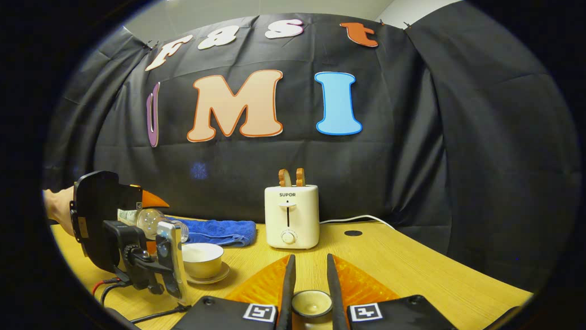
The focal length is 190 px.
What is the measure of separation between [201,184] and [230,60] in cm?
61.3

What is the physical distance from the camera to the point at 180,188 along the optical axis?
2.106 ft

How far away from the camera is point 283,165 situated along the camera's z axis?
0.62m

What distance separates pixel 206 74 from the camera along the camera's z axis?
0.63 m

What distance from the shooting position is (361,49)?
642 millimetres

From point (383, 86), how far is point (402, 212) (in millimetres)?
582

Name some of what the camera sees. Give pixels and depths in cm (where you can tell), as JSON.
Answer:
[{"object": "open teacup", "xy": [203, 259]}, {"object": "small lid", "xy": [311, 304], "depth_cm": 7.7}]

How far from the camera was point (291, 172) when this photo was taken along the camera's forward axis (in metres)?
0.62

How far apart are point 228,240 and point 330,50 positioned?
2.908 feet

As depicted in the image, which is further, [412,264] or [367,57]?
[367,57]

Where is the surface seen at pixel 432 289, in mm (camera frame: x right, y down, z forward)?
(194, 199, 135)

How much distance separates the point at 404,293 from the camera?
15.3 cm

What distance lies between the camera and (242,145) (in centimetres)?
62.0

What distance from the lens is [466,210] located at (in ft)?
1.28

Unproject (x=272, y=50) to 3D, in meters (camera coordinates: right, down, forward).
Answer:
(-0.109, -0.576, 0.646)

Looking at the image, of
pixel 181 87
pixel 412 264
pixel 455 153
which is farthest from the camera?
pixel 181 87

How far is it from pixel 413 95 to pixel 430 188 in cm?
43.2

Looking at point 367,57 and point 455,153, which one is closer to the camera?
point 455,153
